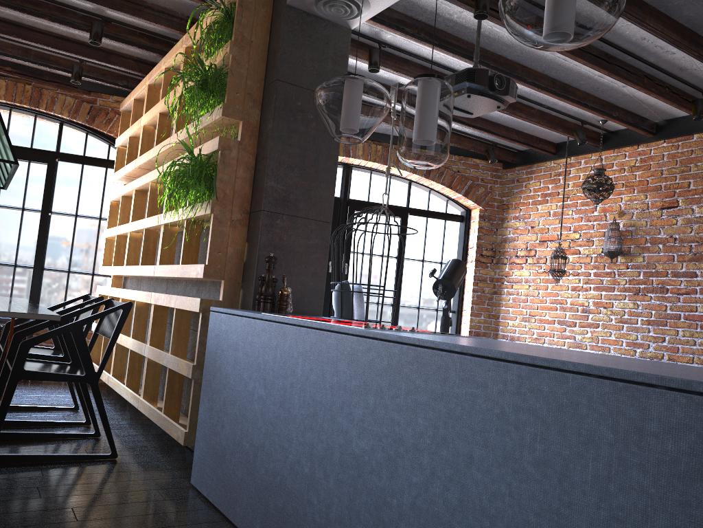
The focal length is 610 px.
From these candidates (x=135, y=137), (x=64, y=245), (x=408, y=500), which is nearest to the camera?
(x=408, y=500)

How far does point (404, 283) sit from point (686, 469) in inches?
1705

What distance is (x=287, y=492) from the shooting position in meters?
2.05

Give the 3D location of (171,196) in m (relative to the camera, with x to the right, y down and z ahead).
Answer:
(-0.92, -0.37, 3.12)

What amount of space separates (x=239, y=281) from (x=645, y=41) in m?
2.90

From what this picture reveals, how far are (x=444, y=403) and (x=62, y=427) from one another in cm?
308

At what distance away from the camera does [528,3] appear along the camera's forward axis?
1.73 metres

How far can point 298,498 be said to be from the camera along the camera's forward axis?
199 centimetres

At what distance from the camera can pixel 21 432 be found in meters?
3.36

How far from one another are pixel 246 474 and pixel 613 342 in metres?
4.01

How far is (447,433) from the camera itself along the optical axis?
56.6 inches

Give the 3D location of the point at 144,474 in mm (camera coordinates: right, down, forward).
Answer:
(-1007, 1001, 2962)

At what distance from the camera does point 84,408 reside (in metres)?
3.82

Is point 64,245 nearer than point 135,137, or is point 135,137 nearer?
point 135,137

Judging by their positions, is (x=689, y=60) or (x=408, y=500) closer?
(x=408, y=500)

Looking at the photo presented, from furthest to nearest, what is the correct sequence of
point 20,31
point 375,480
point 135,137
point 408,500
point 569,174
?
1. point 569,174
2. point 135,137
3. point 20,31
4. point 375,480
5. point 408,500

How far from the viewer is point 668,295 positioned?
4955 millimetres

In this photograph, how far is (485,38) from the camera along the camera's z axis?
13.0ft

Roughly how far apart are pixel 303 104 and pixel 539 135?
134 inches

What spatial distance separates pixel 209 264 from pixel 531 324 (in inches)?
157

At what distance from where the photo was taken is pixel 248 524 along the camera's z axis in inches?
89.8

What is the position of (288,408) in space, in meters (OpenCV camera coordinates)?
(-0.22, 0.49, 2.12)

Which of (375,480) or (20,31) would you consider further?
(20,31)
